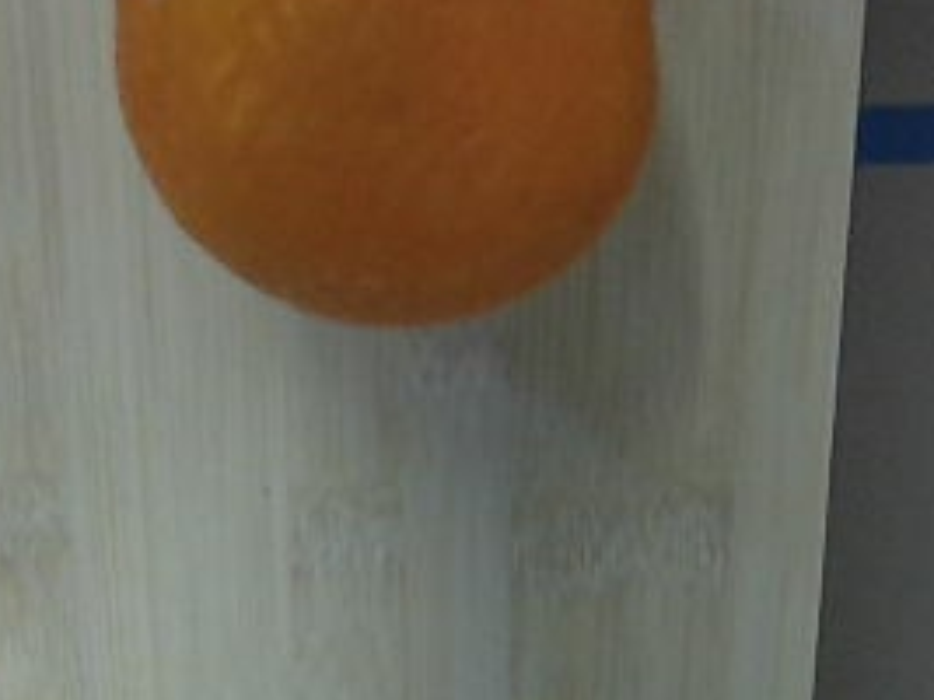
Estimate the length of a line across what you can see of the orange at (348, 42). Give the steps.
True span ≈ 6.6 cm
Edges: (117, 59), (647, 22)
Span in pixels = sqrt((647 - 117)^2 + (59 - 22)^2) = 531 px
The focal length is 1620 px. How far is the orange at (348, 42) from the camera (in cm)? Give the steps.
Distance from the camera = focal length * true span / span in pixels = 1620 * 6.6 / 531 = 20.1 cm
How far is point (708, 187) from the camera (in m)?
0.26
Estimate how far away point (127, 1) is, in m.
0.20
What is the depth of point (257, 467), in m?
0.28
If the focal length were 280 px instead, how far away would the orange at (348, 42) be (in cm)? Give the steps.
Distance from the camera = focal length * true span / span in pixels = 280 * 6.6 / 531 = 3.5 cm
